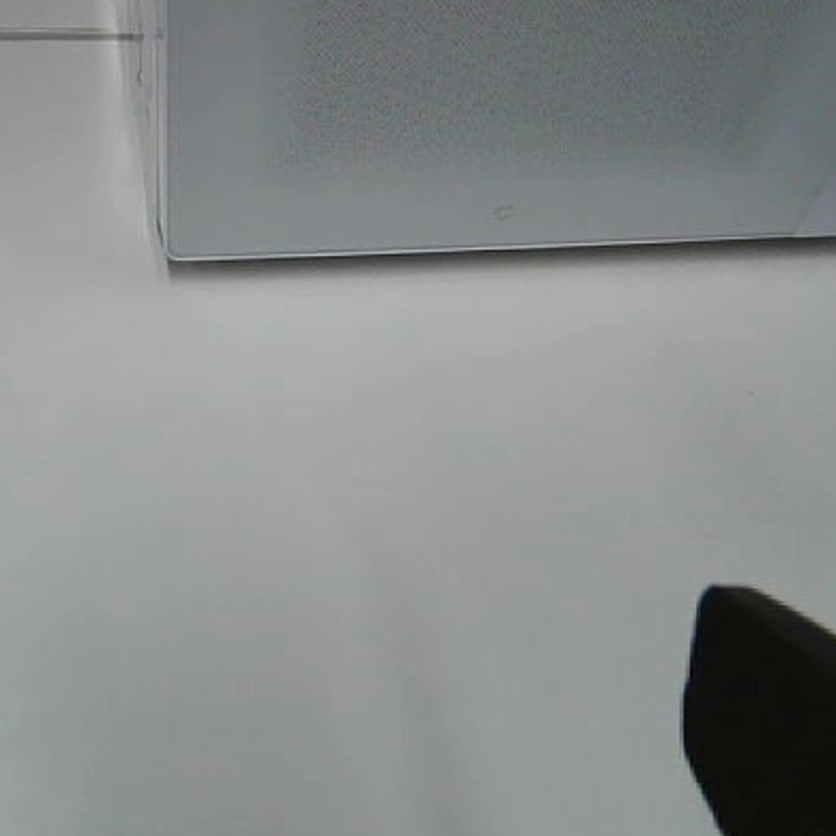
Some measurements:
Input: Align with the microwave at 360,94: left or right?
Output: Right, no doubt.
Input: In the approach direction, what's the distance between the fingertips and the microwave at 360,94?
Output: 36cm along the approach axis.
